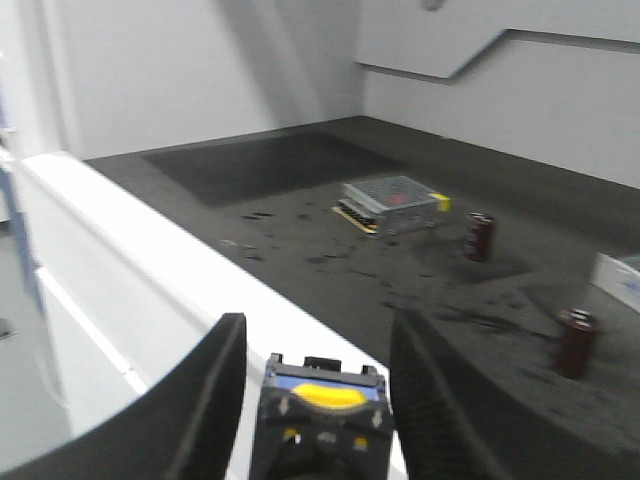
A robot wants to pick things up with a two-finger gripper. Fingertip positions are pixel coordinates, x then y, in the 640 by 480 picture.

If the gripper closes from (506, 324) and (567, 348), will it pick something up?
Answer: No

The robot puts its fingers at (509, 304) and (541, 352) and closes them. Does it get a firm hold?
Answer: No

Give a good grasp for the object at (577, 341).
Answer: [[541, 336], [605, 361]]

